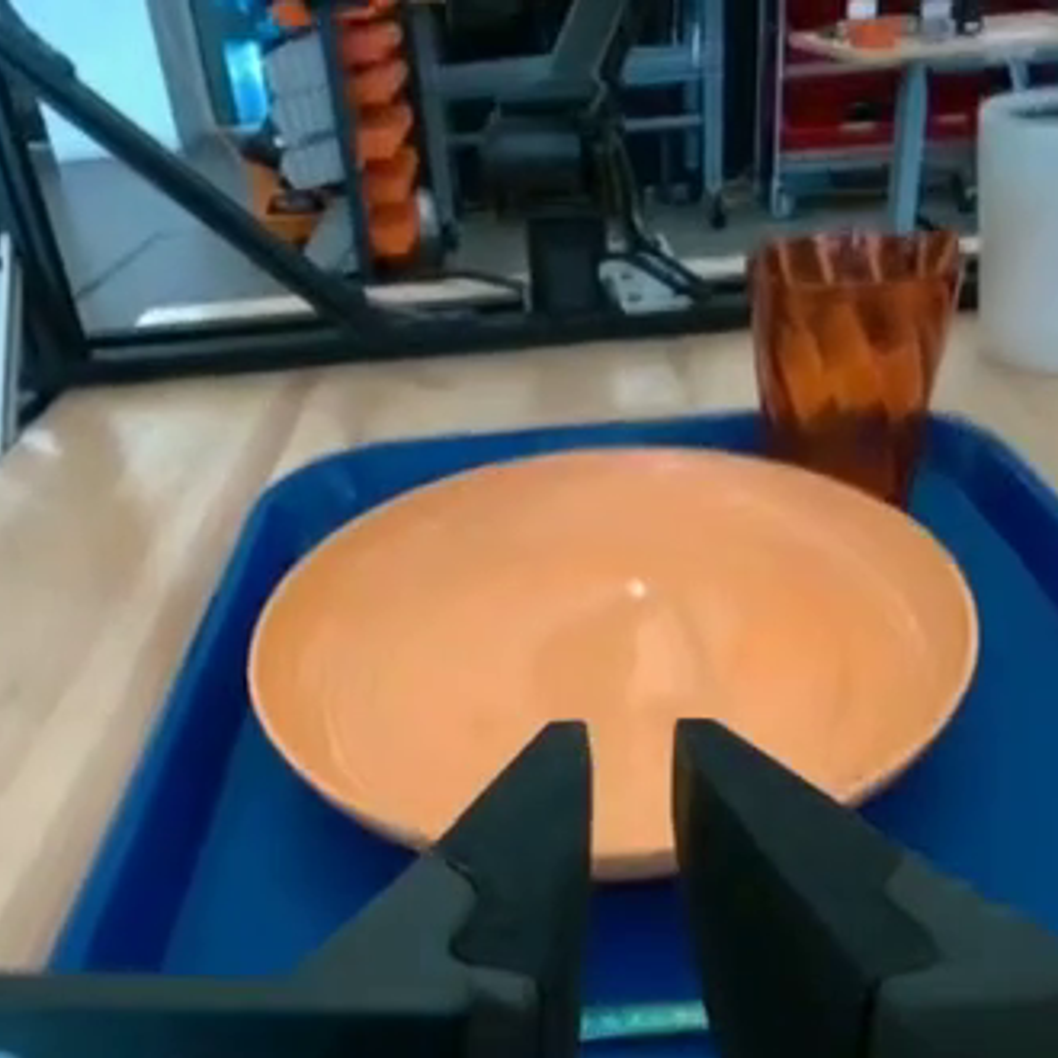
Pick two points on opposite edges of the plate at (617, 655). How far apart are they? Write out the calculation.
Actual size ≈ 22.4 cm
Edges: (248, 665), (976, 665)
Size in the image = 976 - 248 = 728 px
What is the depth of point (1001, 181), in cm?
55.6
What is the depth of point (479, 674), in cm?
38.1
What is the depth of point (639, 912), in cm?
29.1
